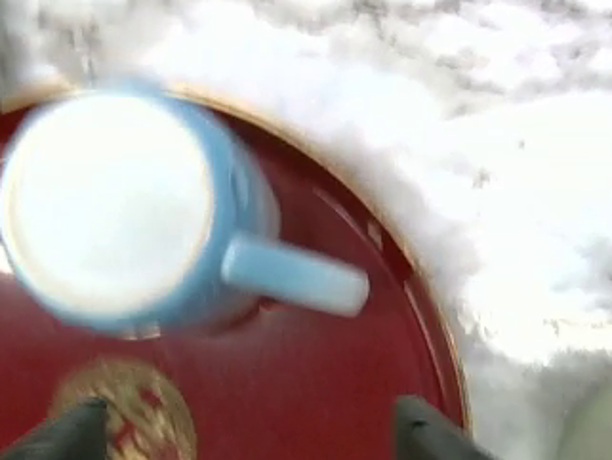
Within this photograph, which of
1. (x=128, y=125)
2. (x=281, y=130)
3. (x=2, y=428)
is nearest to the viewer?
(x=128, y=125)

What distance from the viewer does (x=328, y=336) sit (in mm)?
313

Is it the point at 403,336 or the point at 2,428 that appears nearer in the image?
the point at 403,336

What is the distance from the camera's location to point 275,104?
329 mm

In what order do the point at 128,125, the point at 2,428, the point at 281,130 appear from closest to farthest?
the point at 128,125, the point at 281,130, the point at 2,428

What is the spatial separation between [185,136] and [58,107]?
44 millimetres

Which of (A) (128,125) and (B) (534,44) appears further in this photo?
(B) (534,44)

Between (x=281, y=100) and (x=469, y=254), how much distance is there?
0.340 feet

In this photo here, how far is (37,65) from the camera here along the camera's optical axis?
0.346m

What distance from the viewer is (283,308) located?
317 millimetres

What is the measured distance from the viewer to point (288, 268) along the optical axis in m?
0.247

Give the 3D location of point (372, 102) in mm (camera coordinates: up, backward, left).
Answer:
(53, -324, -28)

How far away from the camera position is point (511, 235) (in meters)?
0.311

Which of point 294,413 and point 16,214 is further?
point 294,413

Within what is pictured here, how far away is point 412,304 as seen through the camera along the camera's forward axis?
305 mm

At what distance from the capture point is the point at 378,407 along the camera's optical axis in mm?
308

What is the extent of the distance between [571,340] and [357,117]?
0.128 meters

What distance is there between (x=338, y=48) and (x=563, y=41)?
9.1cm

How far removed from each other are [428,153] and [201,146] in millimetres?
117

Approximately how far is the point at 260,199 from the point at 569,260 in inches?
5.28

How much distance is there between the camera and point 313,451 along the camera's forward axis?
0.310 metres

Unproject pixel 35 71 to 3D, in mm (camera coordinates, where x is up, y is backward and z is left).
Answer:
(72, -346, 124)

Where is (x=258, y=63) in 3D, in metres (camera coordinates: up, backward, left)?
(0.071, -0.332, 0.021)
